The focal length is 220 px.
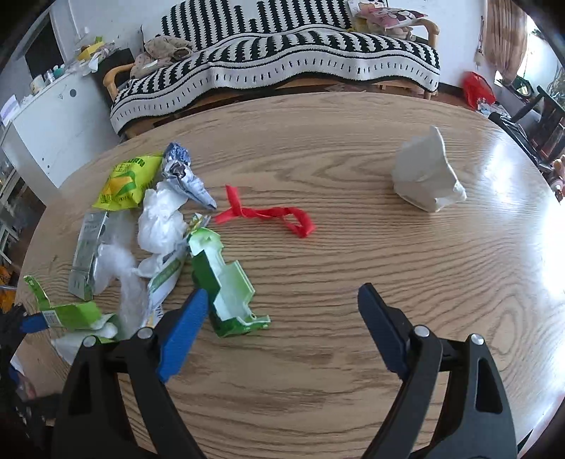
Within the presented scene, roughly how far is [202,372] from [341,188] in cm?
18.7

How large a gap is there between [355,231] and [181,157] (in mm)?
195

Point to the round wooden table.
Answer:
(353, 353)

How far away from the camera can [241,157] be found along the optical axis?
9.15 inches

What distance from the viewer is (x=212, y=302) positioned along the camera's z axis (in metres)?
0.11

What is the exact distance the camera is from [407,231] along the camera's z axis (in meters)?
0.15

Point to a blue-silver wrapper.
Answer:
(187,177)

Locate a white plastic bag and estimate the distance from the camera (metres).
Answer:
(162, 219), 0.152 metres

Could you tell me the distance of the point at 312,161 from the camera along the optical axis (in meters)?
0.21

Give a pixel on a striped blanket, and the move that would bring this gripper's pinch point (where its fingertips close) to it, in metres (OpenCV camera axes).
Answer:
[283, 60], offset (-0.003, -0.711, 0.529)

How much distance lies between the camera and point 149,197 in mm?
174

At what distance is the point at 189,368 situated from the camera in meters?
0.12

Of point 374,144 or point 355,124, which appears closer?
point 374,144

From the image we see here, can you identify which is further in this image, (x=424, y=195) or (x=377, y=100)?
(x=377, y=100)

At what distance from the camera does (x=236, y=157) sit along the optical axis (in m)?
0.23

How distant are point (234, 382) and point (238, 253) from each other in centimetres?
9.7

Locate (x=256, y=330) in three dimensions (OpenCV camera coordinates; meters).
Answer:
(-0.018, 0.065, 0.132)

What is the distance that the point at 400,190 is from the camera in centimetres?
15.8

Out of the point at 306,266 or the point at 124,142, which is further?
the point at 124,142

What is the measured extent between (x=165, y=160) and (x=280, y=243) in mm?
154

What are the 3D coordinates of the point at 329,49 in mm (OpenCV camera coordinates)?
(180, -715, 612)

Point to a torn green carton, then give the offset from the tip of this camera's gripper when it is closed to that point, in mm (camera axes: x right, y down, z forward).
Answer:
(226,282), offset (-35, -6, -7)

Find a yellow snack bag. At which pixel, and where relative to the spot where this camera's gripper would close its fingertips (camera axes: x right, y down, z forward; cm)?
(127, 184), offset (-16.7, -8.7, 5.4)
